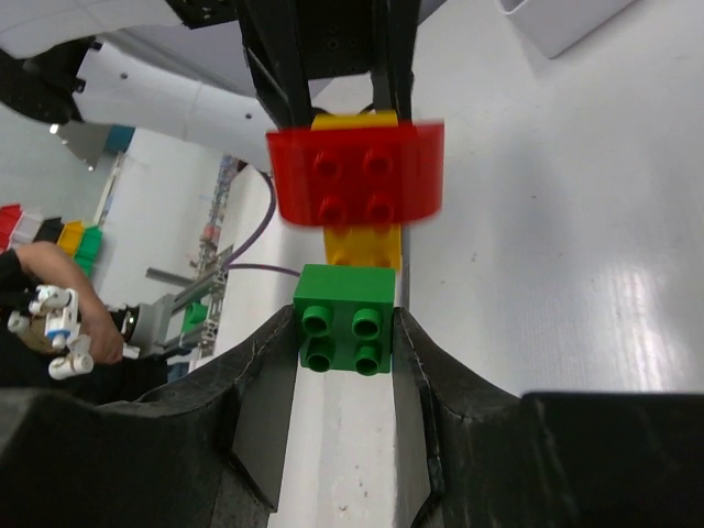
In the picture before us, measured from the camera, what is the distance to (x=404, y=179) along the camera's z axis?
0.460ft

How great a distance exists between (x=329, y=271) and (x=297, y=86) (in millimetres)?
74

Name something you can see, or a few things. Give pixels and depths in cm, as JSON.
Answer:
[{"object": "green brick", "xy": [344, 314], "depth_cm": 13.6}]

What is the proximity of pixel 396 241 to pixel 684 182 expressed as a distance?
0.763 feet

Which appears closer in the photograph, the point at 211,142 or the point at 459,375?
the point at 459,375

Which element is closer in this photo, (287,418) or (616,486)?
(616,486)

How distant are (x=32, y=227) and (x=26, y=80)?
1887mm

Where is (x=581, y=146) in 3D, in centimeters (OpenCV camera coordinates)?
(18.1, -9.4, 35.1)

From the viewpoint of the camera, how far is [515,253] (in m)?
0.370

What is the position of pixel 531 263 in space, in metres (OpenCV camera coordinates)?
(0.140, 0.001, 0.354)

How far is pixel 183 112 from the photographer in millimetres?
428

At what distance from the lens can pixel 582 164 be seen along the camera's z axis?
345 mm

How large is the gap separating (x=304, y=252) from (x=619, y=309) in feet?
1.552

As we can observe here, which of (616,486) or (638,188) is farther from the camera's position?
(638,188)

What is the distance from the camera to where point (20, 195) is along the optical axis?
211.1 cm

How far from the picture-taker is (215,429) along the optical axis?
65 mm

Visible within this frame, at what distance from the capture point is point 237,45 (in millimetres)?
710

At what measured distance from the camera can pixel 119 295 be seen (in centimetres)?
205.0
